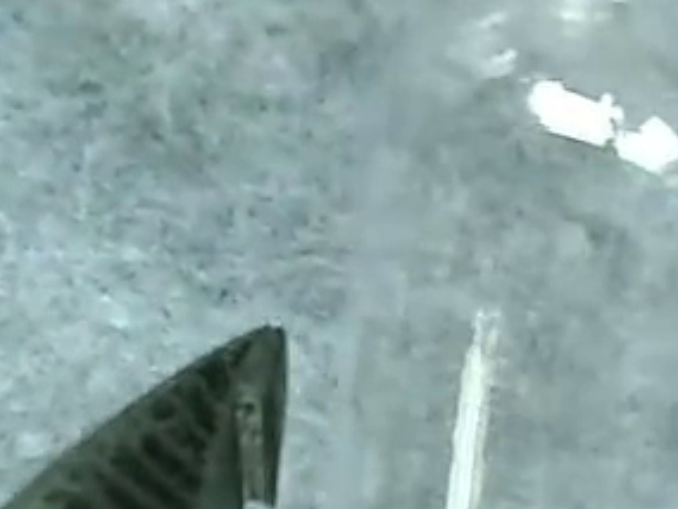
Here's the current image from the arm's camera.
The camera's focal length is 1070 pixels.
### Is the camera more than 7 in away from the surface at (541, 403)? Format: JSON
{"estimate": false}

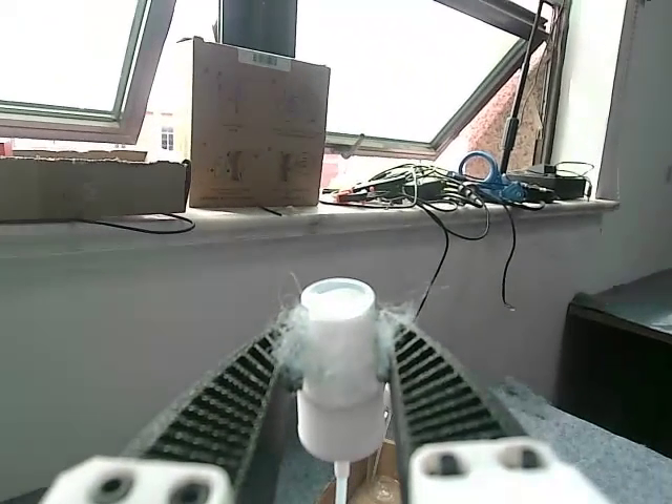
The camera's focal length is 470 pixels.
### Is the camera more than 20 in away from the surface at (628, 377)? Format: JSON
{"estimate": true}

